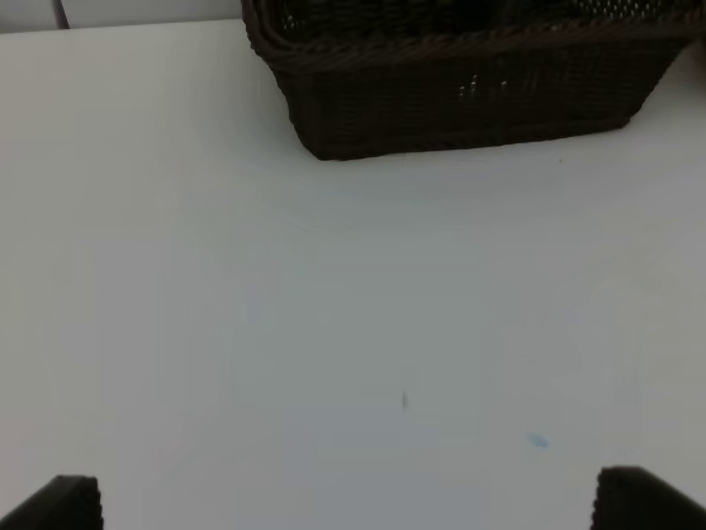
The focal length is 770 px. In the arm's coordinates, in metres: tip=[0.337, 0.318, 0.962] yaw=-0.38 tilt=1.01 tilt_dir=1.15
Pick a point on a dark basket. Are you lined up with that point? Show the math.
Dark basket: at (382, 76)
Going straight down, the gripper lands: below the image
Gap right in the image ≈ 0.047 m
Gap up in the image ≈ 0.335 m
Image right, in the arm's axes = (cos(yaw), sin(yaw)) = (cos(-0.38), sin(-0.38)) = (0.929, -0.371)
Image up, in the arm's axes = (-sin(yaw), cos(yaw)) = (0.371, 0.929)
Move = gap right * image right + gap up * image up = 0.047 * (0.929, -0.371) + 0.335 * (0.371, 0.929) = (0.168, 0.294) m
Target = tip + move = (0.337, 0.318) + (0.168, 0.294) = (0.505, 0.612) m
Distance to move = sqrt(0.168^2 + 0.294^2) = 0.339 m
Lined up (within 0.02 m)? 0.339 >= 0.02, so no
